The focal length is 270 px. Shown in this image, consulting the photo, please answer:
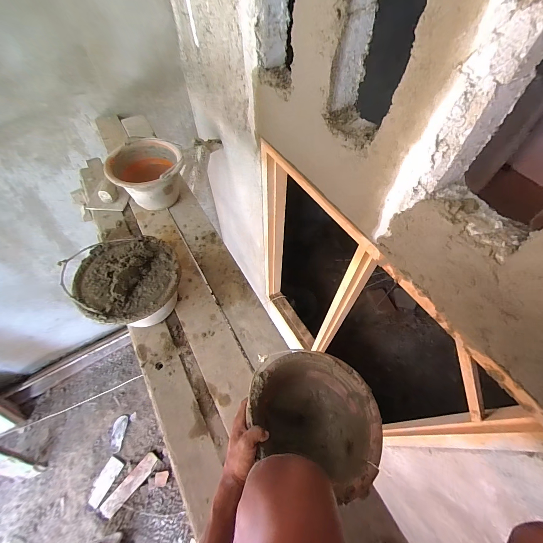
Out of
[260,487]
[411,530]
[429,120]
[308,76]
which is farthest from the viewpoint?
[411,530]

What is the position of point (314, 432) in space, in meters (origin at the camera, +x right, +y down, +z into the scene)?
(0.096, 0.362, 0.603)

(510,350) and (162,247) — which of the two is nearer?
(510,350)

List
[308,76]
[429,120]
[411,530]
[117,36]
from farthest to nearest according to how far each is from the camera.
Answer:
[411,530]
[117,36]
[308,76]
[429,120]

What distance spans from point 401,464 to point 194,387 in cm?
118.0

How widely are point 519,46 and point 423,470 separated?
1.39m

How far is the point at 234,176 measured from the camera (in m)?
1.54

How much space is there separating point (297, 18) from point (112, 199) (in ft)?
2.86

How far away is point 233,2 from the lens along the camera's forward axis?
0.84m

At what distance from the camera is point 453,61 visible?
0.39 m

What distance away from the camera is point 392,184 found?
579mm

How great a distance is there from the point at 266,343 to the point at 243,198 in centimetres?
109.6

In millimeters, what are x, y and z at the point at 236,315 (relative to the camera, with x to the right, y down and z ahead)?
(-102, 129, 794)

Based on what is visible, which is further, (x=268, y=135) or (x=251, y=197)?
(x=251, y=197)

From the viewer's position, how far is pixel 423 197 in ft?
1.78

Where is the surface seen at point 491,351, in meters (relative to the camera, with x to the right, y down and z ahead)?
(0.458, 0.167, 0.558)

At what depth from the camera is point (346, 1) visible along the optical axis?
0.51 metres

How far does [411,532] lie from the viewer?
1.46 meters

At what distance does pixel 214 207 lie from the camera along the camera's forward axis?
2.32 metres

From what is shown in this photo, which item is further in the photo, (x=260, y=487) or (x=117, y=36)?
(x=117, y=36)

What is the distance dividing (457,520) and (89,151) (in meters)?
2.61

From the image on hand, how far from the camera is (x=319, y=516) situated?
28.1cm

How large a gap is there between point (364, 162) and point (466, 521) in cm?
137.5
